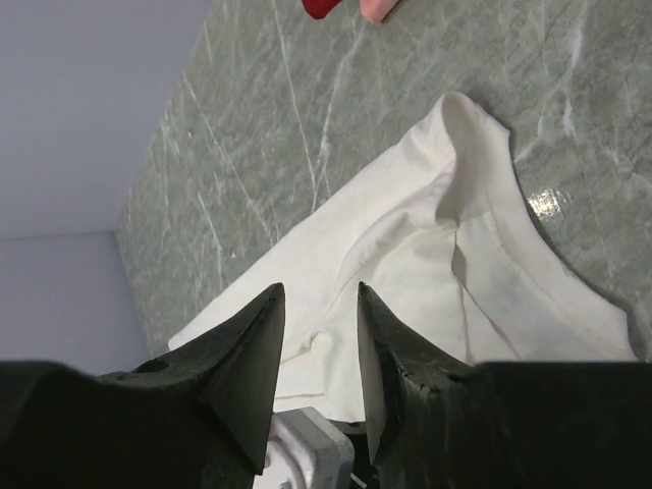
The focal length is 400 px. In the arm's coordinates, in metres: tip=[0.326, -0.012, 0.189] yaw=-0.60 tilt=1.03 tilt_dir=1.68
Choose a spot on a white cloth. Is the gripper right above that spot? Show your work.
White cloth: at (431, 226)
Spot straight below the gripper: (523, 240)
Gap right in the picture ~ -0.056 m
Gap up in the picture ~ 0.006 m
Picture right, in the arm's axes = (cos(yaw), sin(yaw)) = (cos(-0.60), sin(-0.60)) = (0.825, -0.565)
Picture up, in the arm's axes = (-sin(yaw), cos(yaw)) = (0.565, 0.825)
Move = gap right * picture right + gap up * picture up = -0.056 * (0.825, -0.565) + 0.006 * (0.565, 0.825) = (-0.043, 0.037) m
Goal = tip + move = (0.326, -0.012) + (-0.043, 0.037) = (0.283, 0.025) m
Distance to move = sqrt((-0.043)**2 + 0.037**2) = 0.057 m
Lined up (within 0.02 m)? 0.057 >= 0.02, so no
